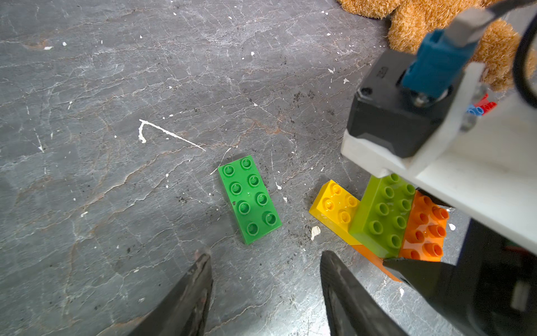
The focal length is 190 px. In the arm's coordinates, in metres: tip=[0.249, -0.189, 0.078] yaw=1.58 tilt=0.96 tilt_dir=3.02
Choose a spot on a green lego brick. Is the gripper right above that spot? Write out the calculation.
Green lego brick: at (258, 218)
Going straight down, the gripper lands at: (253, 265)
Gap right in the picture ≈ 0.000 m
Gap up in the picture ≈ 0.031 m
Picture right, in the arm's axes = (cos(yaw), sin(yaw)) = (cos(1.58), sin(1.58)) = (-0.009, 1.000)
Picture up, in the arm's axes = (-sin(yaw), cos(yaw)) = (-1.000, -0.009)
Move = gap right × picture right + gap up × picture up = 0.000 × (-0.009, 1.000) + 0.031 × (-1.000, -0.009) = (-0.031, 0.000) m
Goal = tip + move = (0.249, -0.189) + (-0.031, 0.000) = (0.218, -0.189) m
Length of the move = √((-0.031)² + 0.000²) = 0.031 m
Lined up (within 0.02 m)? 0.031 ≥ 0.02, so no
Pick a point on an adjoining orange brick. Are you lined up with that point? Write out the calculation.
Adjoining orange brick: at (422, 246)
Going straight down, the gripper lands at: (253, 265)
Gap right in the picture ≈ 0.132 m
Gap up in the picture ≈ 0.012 m
Picture right, in the arm's axes = (cos(yaw), sin(yaw)) = (cos(1.58), sin(1.58)) = (-0.009, 1.000)
Picture up, in the arm's axes = (-sin(yaw), cos(yaw)) = (-1.000, -0.009)
Move = gap right × picture right + gap up × picture up = 0.132 × (-0.009, 1.000) + 0.012 × (-1.000, -0.009) = (-0.013, 0.132) m
Goal = tip + move = (0.249, -0.189) + (-0.013, 0.132) = (0.236, -0.057) m
Length of the move = √((-0.013)² + 0.132²) = 0.133 m
Lined up (within 0.02 m)? 0.133 ≥ 0.02, so no
